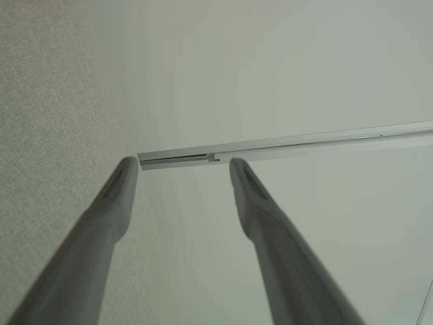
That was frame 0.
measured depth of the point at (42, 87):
186 mm.
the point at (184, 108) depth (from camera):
684 mm.
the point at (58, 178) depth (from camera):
198 mm.
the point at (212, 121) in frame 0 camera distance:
707 mm.
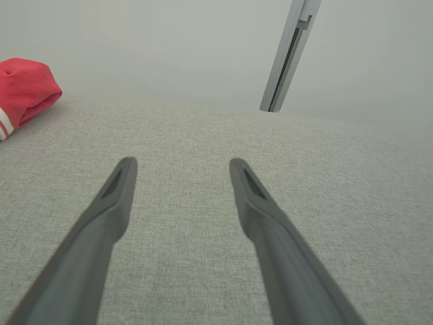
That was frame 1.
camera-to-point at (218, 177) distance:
249 mm.
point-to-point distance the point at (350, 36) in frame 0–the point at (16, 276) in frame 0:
761 mm.
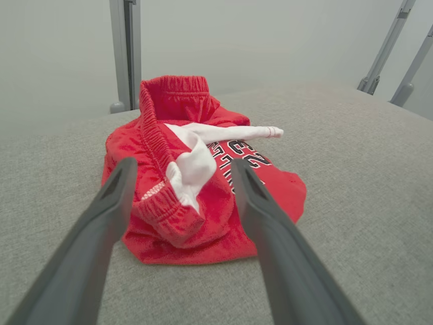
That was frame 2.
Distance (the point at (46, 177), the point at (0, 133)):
428 mm.
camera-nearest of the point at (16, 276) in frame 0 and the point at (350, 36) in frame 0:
The point at (16, 276) in frame 0.
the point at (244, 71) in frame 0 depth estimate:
644 mm.
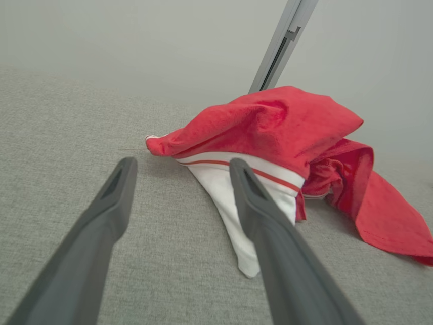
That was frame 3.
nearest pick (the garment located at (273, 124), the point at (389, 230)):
The garment located at (273, 124).
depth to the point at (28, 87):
293 mm.
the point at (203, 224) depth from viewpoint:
209 mm.
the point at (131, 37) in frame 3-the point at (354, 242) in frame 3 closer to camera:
The point at (354, 242) in frame 3.
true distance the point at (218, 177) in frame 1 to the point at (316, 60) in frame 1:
570 mm.
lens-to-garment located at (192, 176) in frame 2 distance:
167 mm.
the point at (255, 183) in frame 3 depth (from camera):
89 mm.
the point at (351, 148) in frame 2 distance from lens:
333 mm.
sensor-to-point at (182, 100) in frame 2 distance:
211 mm.
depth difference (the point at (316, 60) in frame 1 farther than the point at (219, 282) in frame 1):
496 mm.
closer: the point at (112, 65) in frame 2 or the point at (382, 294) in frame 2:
The point at (382, 294) in frame 2.
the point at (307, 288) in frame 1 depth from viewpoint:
60 mm.
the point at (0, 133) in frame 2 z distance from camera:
496 mm.
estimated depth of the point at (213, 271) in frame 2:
177 mm.
